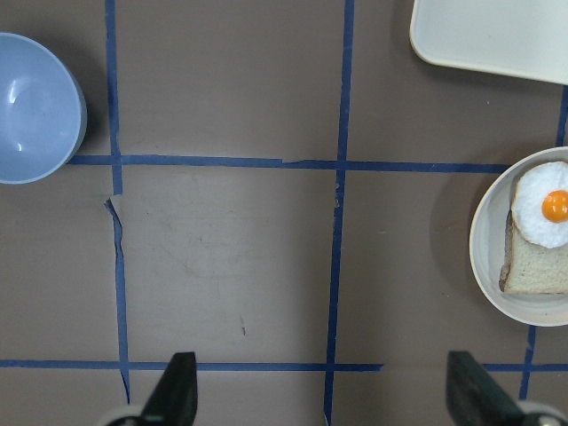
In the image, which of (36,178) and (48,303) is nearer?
(36,178)

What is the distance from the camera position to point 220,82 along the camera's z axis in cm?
42.8

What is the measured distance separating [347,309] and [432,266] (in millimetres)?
109

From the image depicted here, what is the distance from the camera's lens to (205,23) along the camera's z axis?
0.417 meters

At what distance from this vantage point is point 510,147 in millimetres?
451

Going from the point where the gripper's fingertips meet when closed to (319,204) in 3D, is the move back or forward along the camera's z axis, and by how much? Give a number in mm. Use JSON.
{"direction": "forward", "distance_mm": 293}

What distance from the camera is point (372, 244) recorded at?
1.522ft

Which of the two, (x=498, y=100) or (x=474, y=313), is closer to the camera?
(x=498, y=100)

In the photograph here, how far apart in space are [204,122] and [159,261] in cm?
16.0

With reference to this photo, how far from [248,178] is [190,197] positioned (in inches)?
2.60

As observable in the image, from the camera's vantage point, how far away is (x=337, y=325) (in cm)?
47.9

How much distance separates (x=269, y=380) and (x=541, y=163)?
0.389m

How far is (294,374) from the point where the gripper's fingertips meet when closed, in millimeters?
353

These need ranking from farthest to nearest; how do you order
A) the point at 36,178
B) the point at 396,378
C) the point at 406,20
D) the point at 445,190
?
the point at 396,378 → the point at 445,190 → the point at 406,20 → the point at 36,178

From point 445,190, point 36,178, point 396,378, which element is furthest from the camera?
point 396,378

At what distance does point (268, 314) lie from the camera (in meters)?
0.474

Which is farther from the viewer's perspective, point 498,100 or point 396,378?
point 396,378

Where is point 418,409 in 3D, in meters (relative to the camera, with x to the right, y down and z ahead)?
(0.161, 0.238, 0.502)

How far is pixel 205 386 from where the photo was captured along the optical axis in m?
0.487

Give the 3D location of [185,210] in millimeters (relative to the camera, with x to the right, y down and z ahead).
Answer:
(-111, -4, 449)

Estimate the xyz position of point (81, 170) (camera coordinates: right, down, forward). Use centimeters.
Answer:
(-21.8, -4.7, 43.8)

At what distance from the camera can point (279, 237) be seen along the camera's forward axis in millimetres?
458

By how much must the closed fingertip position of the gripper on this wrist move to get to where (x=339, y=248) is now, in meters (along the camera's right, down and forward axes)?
(0.047, -0.019, 0.303)

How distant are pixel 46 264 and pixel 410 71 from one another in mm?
446

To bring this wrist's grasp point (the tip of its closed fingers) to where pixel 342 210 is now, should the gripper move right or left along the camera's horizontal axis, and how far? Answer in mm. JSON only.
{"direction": "right", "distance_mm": 49}

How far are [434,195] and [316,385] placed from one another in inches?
10.29

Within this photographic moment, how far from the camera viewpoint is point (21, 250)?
1.477ft
